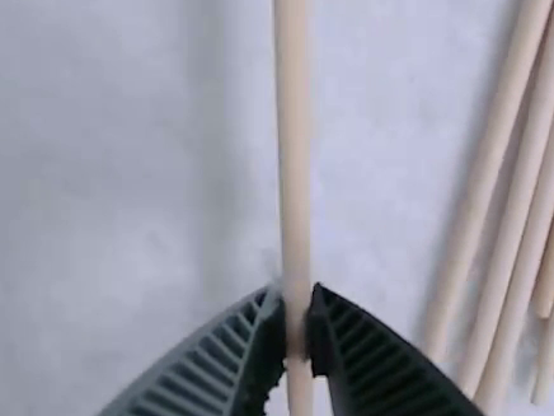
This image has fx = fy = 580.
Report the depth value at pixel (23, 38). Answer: Approximately 5.0 in.
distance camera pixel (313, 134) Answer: 5.3 in.
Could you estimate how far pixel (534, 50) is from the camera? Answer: It's 4.7 in away.
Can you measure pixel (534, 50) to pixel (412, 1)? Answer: My estimate is 1.1 in.
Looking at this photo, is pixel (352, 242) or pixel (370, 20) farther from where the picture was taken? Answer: Pixel (352, 242) is the more distant one.
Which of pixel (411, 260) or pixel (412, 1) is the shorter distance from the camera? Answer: pixel (412, 1)
